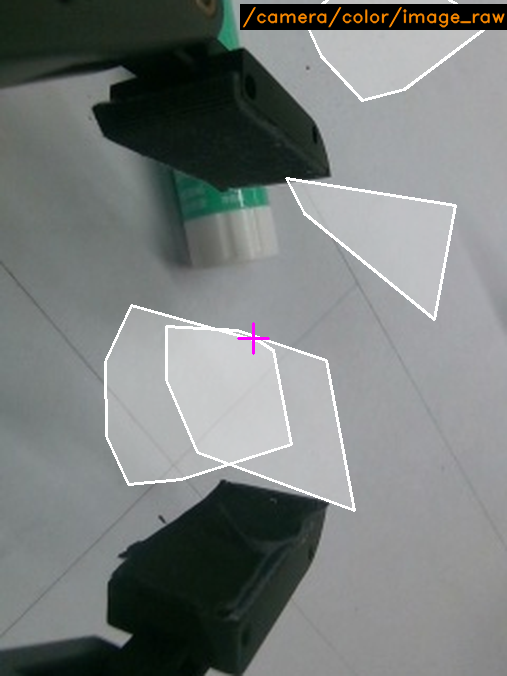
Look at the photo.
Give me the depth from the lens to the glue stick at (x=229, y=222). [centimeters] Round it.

12

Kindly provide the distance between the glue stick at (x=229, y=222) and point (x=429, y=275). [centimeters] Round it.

11

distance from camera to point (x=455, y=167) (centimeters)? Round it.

20

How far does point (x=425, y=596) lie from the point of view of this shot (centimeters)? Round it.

20

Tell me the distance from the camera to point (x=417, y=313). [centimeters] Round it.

19

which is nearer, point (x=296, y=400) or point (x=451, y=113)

point (x=296, y=400)

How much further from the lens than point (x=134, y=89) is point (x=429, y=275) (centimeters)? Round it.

12

